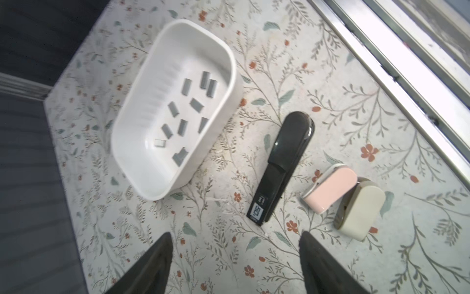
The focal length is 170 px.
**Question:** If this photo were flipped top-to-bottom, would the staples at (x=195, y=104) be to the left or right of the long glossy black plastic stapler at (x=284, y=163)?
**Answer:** left

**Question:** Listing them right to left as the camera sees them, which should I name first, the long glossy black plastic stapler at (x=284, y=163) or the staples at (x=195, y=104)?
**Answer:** the long glossy black plastic stapler

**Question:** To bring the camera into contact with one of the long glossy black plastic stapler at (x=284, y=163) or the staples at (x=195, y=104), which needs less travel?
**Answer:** the long glossy black plastic stapler

